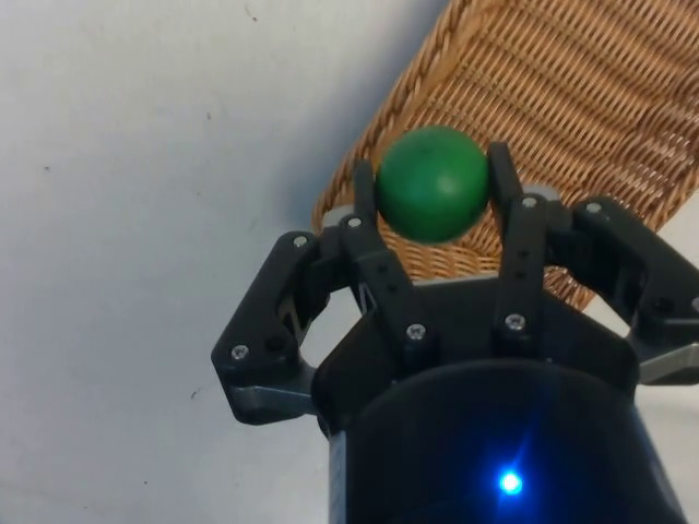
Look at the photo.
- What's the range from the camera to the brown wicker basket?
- 424 millimetres
